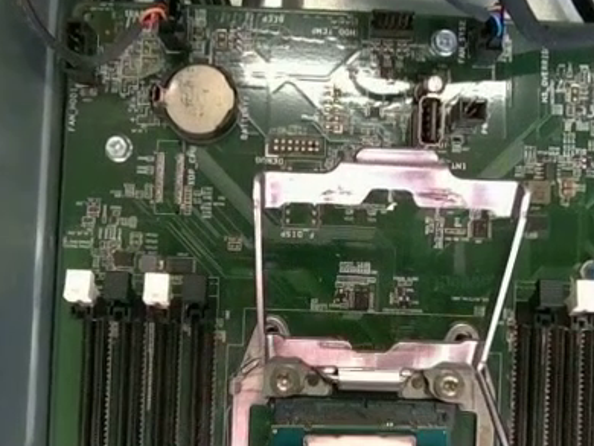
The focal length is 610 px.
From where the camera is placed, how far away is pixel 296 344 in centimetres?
16.9

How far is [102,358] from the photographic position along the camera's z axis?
172mm

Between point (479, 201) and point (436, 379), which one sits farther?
point (436, 379)

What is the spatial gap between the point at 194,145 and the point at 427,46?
0.075 metres

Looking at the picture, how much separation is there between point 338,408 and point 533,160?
0.092 m

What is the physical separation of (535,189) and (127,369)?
0.129 meters

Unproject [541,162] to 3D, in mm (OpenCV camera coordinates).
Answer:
(73, -18, 177)

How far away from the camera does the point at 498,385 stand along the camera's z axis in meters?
0.171

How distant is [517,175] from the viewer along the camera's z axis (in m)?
0.177

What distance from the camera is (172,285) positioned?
6.42 inches

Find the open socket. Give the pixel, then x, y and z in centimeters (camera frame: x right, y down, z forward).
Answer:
(357, 419), at (1.6, 5.1, 15.3)

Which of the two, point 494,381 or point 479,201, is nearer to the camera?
point 479,201

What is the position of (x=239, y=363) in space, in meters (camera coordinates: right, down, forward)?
(-0.016, 0.040, 0.173)

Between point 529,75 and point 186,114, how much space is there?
102 mm

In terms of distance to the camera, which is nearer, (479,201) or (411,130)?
(479,201)

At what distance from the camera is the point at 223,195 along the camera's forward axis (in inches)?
7.01

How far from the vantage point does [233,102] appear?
17.4 centimetres

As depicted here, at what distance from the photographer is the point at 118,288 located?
0.160 meters
